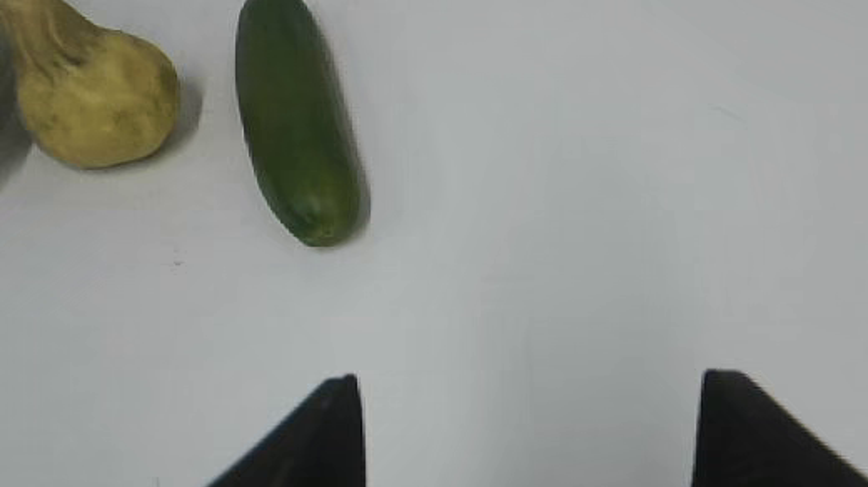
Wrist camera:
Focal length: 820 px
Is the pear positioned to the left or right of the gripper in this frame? left
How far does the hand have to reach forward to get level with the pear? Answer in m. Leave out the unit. 0.284
